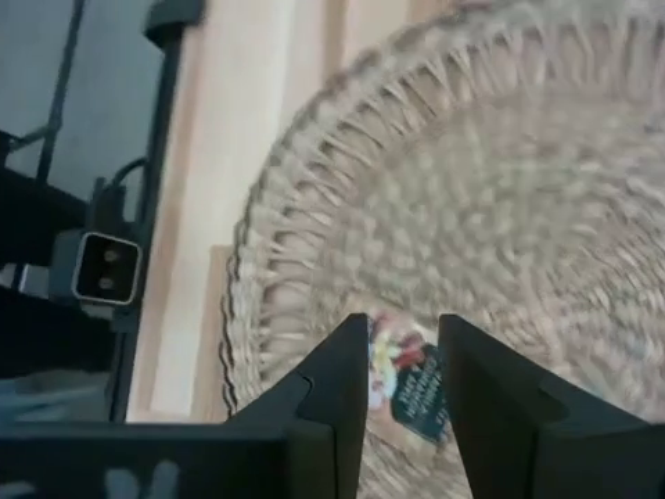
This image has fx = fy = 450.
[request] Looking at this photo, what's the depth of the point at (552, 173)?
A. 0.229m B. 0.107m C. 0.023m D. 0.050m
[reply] A
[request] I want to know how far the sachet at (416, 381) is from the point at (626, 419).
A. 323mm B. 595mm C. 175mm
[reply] C
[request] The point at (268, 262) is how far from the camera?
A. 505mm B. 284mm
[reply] B
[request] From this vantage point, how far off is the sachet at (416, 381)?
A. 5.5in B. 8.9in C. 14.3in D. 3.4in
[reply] B
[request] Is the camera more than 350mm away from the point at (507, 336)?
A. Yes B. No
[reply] B
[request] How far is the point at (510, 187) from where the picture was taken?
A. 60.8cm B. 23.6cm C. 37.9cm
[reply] B
